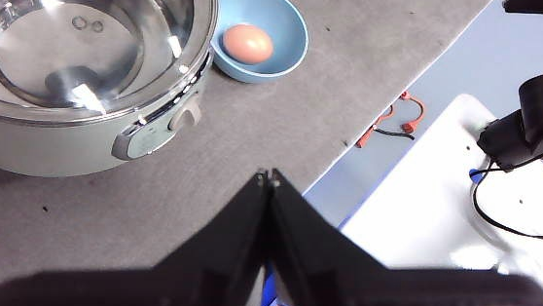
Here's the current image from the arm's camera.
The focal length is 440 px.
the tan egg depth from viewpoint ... 50.0 cm.
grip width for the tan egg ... 6.1 cm.
